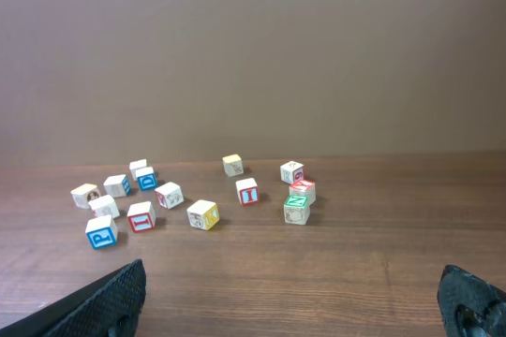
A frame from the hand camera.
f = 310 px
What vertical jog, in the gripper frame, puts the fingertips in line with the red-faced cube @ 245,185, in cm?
Down 15.3 cm.
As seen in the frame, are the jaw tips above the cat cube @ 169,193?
No.
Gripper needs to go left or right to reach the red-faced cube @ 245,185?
Left.
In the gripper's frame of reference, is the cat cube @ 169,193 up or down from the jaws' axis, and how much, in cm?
Down 16.5 cm.
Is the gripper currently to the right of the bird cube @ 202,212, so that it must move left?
Yes.
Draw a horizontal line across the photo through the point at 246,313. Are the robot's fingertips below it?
No.
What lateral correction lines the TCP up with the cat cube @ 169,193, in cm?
Left 19.7 cm.
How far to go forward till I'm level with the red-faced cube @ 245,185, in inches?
13.8 in.
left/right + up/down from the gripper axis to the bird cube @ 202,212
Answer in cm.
Left 12.6 cm, down 15.9 cm.
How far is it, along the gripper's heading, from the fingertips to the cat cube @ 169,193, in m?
0.347 m.
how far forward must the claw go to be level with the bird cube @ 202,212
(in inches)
11.2 in.
